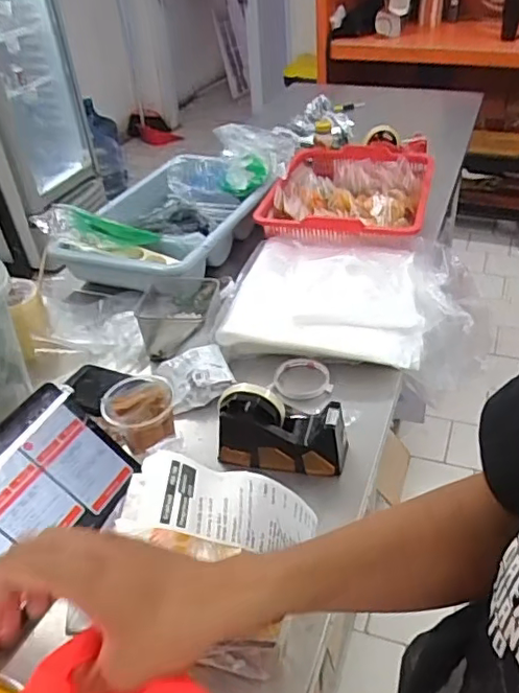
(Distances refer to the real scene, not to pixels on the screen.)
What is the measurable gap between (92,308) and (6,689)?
64.7 centimetres

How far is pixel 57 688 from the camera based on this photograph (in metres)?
0.306

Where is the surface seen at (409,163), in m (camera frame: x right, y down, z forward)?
(0.351, -0.421, 1.361)

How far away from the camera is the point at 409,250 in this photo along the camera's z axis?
41.01 inches

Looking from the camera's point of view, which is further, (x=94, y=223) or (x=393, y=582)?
(x=94, y=223)

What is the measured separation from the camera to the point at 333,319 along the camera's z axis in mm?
931

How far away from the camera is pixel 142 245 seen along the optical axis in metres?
1.127

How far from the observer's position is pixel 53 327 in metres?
0.985

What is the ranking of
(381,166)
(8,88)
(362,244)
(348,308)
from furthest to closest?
(8,88), (381,166), (362,244), (348,308)

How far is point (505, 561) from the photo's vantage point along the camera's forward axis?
1.033 feet

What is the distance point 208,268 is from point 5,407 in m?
0.521

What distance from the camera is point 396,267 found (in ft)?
3.311

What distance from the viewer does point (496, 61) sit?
2.432m

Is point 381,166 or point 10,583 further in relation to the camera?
point 381,166

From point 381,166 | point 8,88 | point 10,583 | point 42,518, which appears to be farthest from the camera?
point 8,88

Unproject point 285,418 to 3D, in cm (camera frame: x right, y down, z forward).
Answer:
(3.4, 9.0, 72.6)

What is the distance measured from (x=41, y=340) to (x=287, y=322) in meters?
0.378

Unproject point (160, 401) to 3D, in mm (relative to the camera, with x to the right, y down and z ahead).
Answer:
(-121, 69, 734)

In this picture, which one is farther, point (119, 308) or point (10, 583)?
point (119, 308)

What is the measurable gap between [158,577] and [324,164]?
1.231 meters

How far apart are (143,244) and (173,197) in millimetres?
276

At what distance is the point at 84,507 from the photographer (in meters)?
0.692

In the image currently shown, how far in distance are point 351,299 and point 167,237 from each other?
40.9cm
